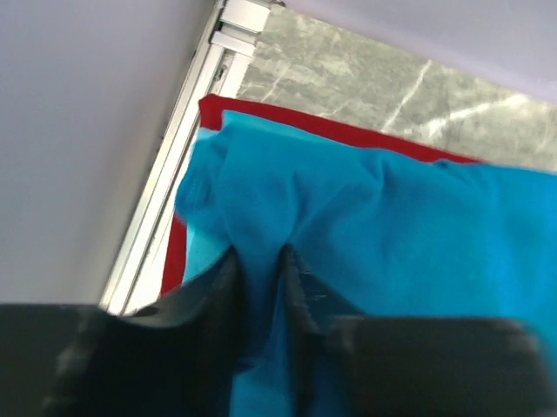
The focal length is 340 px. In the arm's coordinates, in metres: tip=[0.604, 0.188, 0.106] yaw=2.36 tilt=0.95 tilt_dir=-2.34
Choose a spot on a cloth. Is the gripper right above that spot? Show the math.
Cloth: pixel (409, 236)
Where the gripper would land: (263, 251)
Offset right in the image ≈ 0.064 m
Offset up in the image ≈ 0.007 m
Image right, in the arm's axes = (cos(yaw), sin(yaw)) = (cos(2.36), sin(2.36)) = (-0.710, 0.704)
Image up, in the arm's axes = (-sin(yaw), cos(yaw)) = (-0.704, -0.710)
Move = offset right × image right + offset up × image up = 0.064 × (-0.710, 0.704) + 0.007 × (-0.704, -0.710) = (-0.050, 0.040) m
Goal = tip + move = (0.604, 0.188) + (-0.050, 0.040) = (0.554, 0.228) m
Distance to move = √((-0.050)² + 0.040²) = 0.064 m
Lined up (within 0.02 m)? 0.064 ≥ 0.02, so no
